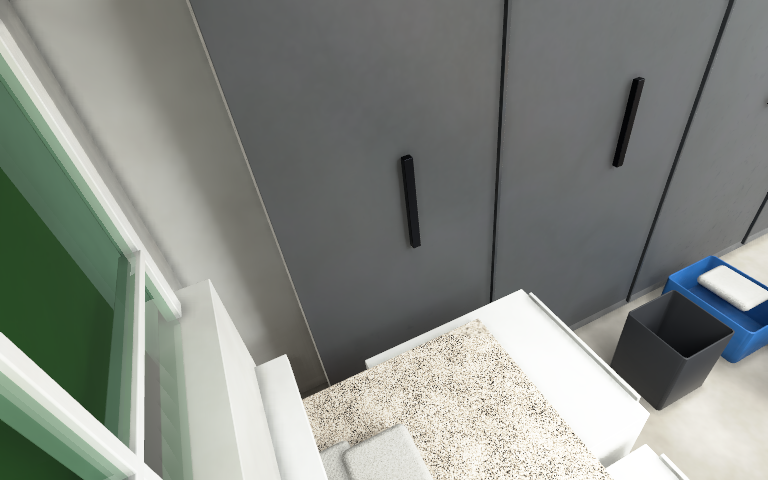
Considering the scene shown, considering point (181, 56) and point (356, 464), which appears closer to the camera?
point (356, 464)

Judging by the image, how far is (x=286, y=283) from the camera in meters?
2.149

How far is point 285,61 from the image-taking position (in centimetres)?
115.8

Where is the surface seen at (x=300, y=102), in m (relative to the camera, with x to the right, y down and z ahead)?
(-0.242, -0.398, 1.235)

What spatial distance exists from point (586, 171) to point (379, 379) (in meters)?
1.304

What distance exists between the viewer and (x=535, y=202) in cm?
191.5

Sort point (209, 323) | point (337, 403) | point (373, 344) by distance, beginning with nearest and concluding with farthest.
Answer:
point (209, 323) → point (337, 403) → point (373, 344)

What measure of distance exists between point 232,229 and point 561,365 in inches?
56.45

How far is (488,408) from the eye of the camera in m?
1.427

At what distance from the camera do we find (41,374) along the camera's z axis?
1.347 ft

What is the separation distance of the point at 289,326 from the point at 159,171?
3.523ft

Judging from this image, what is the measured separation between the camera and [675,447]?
2175 millimetres

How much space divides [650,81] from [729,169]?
1.140 meters

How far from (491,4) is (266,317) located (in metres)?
1.724

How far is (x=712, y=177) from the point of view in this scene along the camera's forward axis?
244.0cm

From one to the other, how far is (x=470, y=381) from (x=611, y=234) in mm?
1349

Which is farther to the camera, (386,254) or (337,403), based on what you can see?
(386,254)

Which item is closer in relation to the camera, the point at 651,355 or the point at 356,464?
the point at 356,464

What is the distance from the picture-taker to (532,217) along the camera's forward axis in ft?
6.445

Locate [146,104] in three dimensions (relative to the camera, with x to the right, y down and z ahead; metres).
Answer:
(-0.815, -0.465, 1.466)

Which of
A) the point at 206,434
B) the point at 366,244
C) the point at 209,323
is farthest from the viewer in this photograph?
the point at 366,244

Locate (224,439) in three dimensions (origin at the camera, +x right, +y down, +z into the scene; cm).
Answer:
(-28.3, 35.5, 75.9)

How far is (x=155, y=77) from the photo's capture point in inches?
56.43
